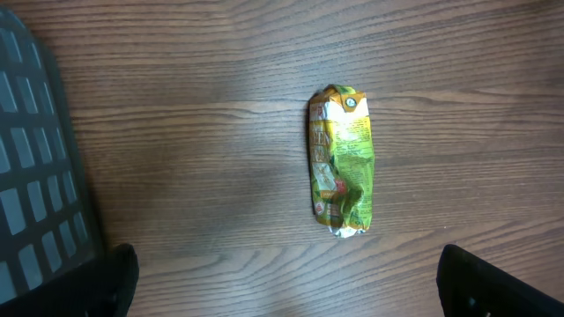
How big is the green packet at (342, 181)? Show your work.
Physical size ≈ 14.3 cm
Edges: (339, 85), (344, 236)
Size in pixels = √((344 − 339)² + (236 − 85)²) = 151 px
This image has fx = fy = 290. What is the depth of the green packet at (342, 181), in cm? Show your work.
Depth = focal length × physical size / size in pixels = 290 × 14.3 / 151 = 27.5 cm
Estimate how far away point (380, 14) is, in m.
0.298
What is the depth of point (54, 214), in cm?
20.5
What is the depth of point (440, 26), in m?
0.308
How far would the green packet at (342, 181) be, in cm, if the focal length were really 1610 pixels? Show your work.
Depth = focal length × physical size / size in pixels = 1610 × 14.3 / 151 = 152.5 cm
